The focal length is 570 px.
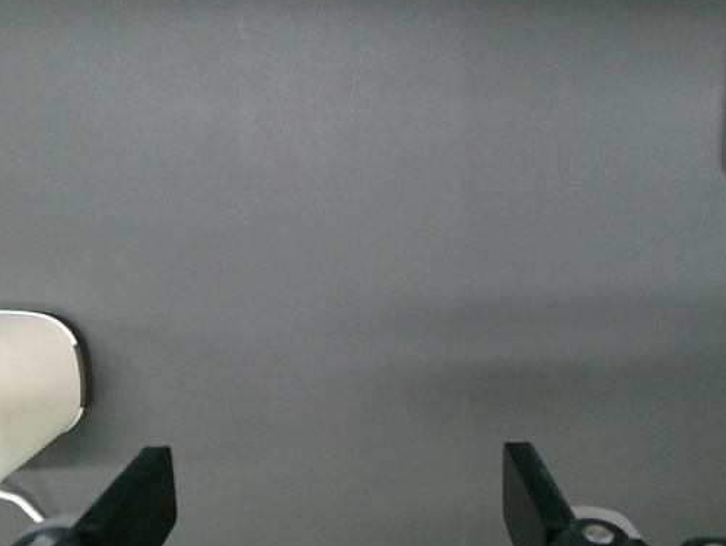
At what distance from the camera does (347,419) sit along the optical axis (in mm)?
611

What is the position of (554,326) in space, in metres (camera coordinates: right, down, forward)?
(0.200, 0.055, 0.584)

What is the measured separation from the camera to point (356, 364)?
0.599 meters

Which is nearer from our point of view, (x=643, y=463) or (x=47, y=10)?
(x=47, y=10)

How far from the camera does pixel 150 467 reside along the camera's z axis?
140 millimetres

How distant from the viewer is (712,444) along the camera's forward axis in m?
0.600

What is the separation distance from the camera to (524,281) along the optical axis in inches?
22.70

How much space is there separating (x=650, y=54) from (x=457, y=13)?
7.53 inches

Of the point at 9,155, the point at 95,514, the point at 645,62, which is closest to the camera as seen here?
the point at 95,514

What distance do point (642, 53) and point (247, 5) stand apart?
0.383 metres

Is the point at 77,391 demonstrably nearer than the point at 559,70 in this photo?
No

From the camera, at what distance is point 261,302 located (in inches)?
23.28

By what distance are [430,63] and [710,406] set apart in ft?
1.523

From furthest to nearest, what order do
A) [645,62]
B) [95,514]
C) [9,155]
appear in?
[9,155]
[645,62]
[95,514]

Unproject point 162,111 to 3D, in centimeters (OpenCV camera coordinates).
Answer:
(-19.8, -15.9, 56.0)

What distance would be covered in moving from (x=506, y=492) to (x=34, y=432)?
51.4 centimetres

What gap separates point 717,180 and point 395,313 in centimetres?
34.9

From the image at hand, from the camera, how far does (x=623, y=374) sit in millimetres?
590

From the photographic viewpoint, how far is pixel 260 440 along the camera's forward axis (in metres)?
0.619

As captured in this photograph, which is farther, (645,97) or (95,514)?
(645,97)

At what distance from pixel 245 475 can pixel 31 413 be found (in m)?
0.226

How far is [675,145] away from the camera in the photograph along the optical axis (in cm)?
54.6

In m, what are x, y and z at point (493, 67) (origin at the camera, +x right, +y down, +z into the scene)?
(0.126, -0.198, 0.540)
